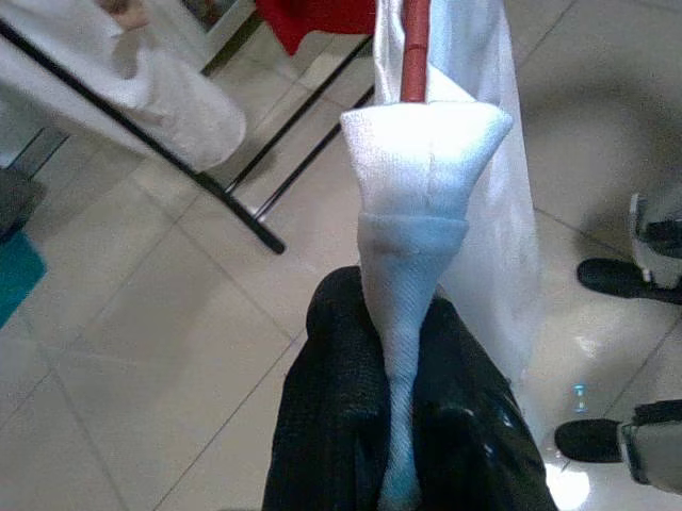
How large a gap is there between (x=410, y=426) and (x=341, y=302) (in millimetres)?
22

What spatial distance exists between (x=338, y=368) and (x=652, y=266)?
2.309 feet

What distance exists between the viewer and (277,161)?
115.9 centimetres

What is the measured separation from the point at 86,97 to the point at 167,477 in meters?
0.769

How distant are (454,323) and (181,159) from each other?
38.30 inches

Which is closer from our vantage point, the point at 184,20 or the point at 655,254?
the point at 655,254

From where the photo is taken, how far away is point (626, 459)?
18.96 inches

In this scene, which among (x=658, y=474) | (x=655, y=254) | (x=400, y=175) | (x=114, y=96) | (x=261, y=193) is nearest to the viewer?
(x=400, y=175)

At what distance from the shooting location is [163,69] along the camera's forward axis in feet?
2.410

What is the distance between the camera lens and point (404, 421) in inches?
2.39

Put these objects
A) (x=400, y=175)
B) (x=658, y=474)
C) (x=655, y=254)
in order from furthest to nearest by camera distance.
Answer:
1. (x=655, y=254)
2. (x=658, y=474)
3. (x=400, y=175)

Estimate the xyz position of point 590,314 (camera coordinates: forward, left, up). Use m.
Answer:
(0.803, -0.464, -0.108)

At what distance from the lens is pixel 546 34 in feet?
3.351

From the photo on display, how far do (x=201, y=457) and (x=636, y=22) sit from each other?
135.3 centimetres

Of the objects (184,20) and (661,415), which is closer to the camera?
(661,415)

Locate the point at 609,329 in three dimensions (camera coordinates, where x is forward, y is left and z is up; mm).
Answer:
(787, -489, -133)

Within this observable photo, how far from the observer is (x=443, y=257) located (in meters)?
0.062

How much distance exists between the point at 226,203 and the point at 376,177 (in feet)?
3.414

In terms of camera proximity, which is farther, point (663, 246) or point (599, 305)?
point (599, 305)

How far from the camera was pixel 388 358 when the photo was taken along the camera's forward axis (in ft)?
0.205

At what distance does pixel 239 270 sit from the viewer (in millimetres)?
1064

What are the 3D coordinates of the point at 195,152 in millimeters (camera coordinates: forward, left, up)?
(923, 313, 223)

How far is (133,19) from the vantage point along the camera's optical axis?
619mm
